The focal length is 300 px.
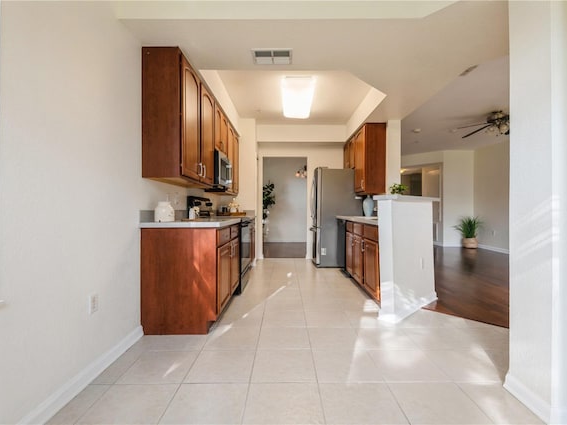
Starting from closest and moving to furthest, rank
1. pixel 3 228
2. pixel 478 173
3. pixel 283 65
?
pixel 3 228, pixel 283 65, pixel 478 173

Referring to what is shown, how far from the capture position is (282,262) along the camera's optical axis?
18.7 feet

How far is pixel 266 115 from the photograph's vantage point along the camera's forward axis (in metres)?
5.12

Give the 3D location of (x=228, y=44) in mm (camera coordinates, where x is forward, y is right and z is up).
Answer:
(2340, -425, 1302)

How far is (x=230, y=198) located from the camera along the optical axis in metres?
5.51

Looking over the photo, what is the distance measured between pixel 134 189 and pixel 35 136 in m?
0.90

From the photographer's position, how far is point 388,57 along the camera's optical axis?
2513 millimetres

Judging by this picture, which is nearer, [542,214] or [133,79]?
[542,214]

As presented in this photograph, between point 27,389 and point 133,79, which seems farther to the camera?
point 133,79

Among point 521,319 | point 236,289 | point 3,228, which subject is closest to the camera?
point 3,228

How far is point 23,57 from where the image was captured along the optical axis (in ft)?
4.31

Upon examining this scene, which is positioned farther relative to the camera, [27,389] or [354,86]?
[354,86]

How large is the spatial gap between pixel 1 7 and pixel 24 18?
111 mm

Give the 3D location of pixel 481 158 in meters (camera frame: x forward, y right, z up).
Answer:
(7.64, 5.05, 1.38)

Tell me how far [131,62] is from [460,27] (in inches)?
92.7

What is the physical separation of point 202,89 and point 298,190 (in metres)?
6.77

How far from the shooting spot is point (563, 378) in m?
1.34

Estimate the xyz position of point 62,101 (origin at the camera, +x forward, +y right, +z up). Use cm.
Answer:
(154, -112, 56)

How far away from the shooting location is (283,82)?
339 cm

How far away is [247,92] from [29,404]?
148 inches

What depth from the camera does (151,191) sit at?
2531 millimetres

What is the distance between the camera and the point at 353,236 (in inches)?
163

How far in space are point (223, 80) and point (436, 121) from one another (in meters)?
3.83
